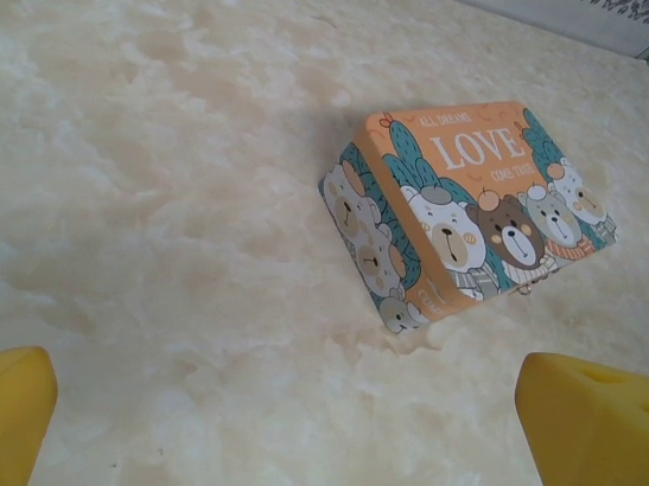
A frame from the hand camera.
In this image, how far are the gripper's fingertips from the box located at [468, 213]?
A) 16.5 inches
B) 8.5 inches
Answer: B
